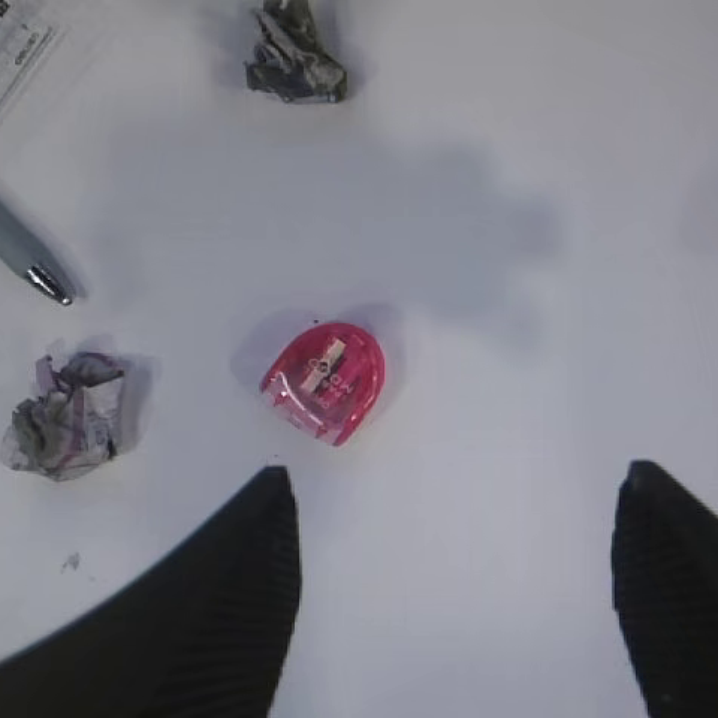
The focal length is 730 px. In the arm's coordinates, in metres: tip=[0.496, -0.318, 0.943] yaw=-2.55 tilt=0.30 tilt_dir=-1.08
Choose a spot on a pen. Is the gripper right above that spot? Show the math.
Pen: at (20, 250)
Spot straight below the gripper: (433, 347)
Offset right in the picture: about -0.141 m
Offset up in the picture: about 0.037 m
Picture right, in the arm's axes = (cos(yaw), sin(yaw)) = (cos(-2.55), sin(-2.55)) = (-0.830, -0.558)
Picture up, in the arm's axes = (-sin(yaw), cos(yaw)) = (0.558, -0.830)
Move = offset right * picture right + offset up * picture up = -0.141 * (-0.830, -0.558) + 0.037 * (0.558, -0.830) = (0.138, 0.048) m
New position = tip + move = (0.496, -0.318) + (0.138, 0.048) = (0.634, -0.270) m
Length of the move = sqrt(0.138^2 + 0.048^2) = 0.146 m
Lined up (within 0.02 m)? 0.146 >= 0.02, so no
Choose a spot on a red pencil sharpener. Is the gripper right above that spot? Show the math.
Red pencil sharpener: at (323, 385)
Spot straight below the gripper: (433, 347)
Offset right in the picture: about -0.038 m
Offset up in the picture: about -0.010 m
Picture right, in the arm's axes = (cos(yaw), sin(yaw)) = (cos(-2.55), sin(-2.55)) = (-0.830, -0.558)
Picture up, in the arm's axes = (-sin(yaw), cos(yaw)) = (0.558, -0.830)
Move = offset right * picture right + offset up * picture up = -0.038 * (-0.830, -0.558) + (-0.010) * (0.558, -0.830) = (0.026, 0.030) m
New position = tip + move = (0.496, -0.318) + (0.026, 0.030) = (0.522, -0.288) m
Length of the move = sqrt(0.026^2 + 0.030^2) = 0.040 m
Lined up (within 0.02 m)? 0.040 >= 0.02, so no
